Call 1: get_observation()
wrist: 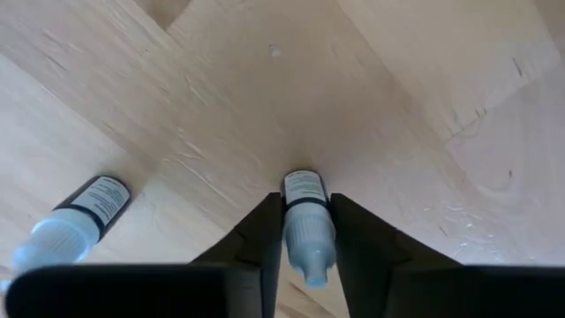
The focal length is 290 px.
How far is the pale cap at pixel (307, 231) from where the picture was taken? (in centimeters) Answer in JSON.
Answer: {"answer_cm": 8.5}
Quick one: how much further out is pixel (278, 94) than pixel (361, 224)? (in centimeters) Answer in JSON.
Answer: {"answer_cm": 2.6}
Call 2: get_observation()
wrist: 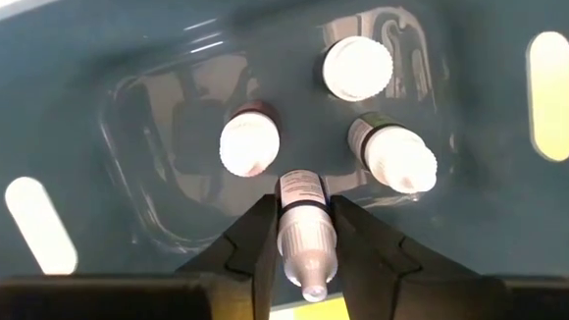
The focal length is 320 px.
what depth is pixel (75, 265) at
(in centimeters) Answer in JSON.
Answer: {"answer_cm": 10.1}
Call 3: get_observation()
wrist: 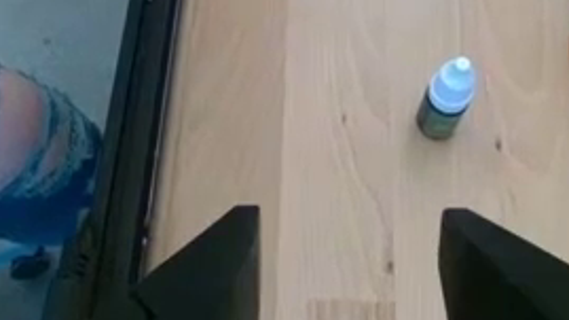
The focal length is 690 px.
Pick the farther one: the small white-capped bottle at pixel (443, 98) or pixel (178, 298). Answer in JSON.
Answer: {"answer": "small white-capped bottle at pixel (443, 98)"}
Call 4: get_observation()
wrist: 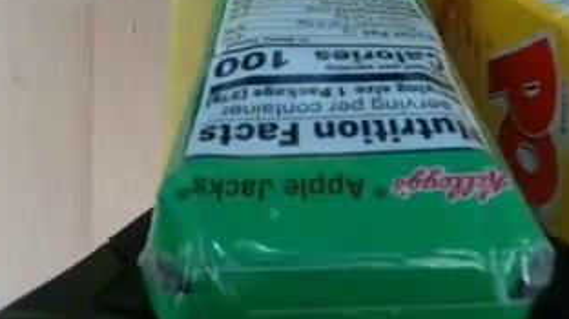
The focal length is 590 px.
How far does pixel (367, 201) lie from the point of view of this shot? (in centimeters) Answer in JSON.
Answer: {"answer_cm": 6.1}
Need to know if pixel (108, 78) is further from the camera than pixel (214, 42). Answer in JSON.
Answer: {"answer": true}
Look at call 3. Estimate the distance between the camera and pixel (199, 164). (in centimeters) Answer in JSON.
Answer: {"answer_cm": 30.0}
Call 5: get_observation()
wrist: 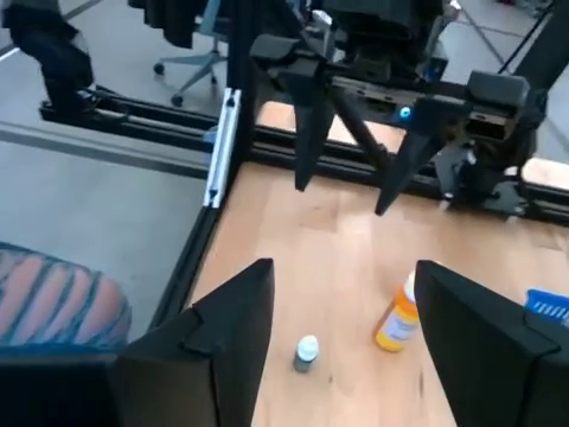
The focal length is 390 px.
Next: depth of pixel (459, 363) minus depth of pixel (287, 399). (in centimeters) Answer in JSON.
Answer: {"answer_cm": -25.6}
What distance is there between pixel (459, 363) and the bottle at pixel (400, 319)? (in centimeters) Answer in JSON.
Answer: {"answer_cm": 27.8}
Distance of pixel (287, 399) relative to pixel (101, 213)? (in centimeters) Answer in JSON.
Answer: {"answer_cm": 142.8}
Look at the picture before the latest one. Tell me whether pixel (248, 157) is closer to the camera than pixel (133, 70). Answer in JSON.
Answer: {"answer": true}
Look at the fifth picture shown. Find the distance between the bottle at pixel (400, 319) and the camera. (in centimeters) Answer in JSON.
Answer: {"answer_cm": 34.0}
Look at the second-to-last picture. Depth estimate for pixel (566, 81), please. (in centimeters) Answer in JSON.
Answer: {"answer_cm": 9.2}
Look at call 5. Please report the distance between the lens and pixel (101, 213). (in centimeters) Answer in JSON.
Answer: {"answer_cm": 155.9}
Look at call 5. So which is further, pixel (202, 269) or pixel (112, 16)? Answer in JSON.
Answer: {"answer": "pixel (112, 16)"}
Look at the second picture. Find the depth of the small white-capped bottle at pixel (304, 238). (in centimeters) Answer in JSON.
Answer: {"answer_cm": 8.5}
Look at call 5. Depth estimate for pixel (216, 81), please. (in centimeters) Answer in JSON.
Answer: {"answer_cm": 236.8}
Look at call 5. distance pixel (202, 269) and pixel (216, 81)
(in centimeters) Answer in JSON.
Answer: {"answer_cm": 215.2}
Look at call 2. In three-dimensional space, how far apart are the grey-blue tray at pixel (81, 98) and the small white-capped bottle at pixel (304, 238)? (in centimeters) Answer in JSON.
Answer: {"answer_cm": 9.3}
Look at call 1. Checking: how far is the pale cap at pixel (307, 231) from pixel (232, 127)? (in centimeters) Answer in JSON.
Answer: {"answer_cm": 4.9}
